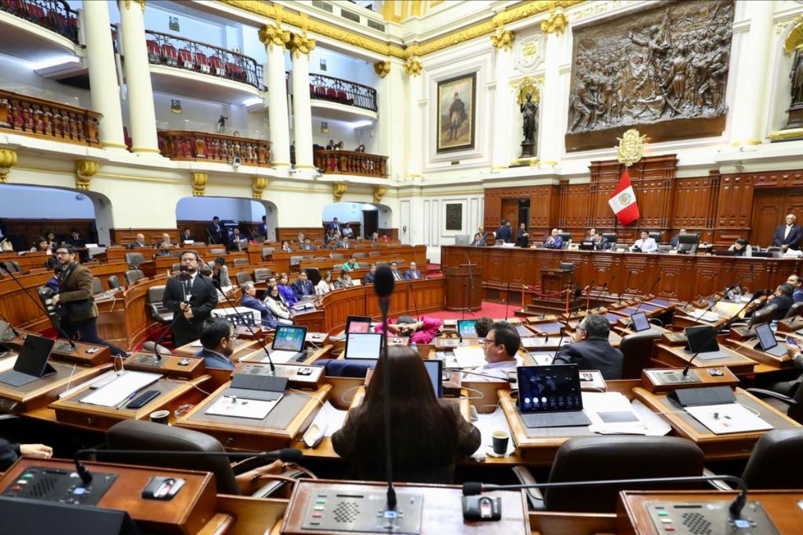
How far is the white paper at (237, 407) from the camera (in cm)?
206.4
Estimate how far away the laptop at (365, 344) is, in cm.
301.0
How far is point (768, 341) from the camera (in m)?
3.31
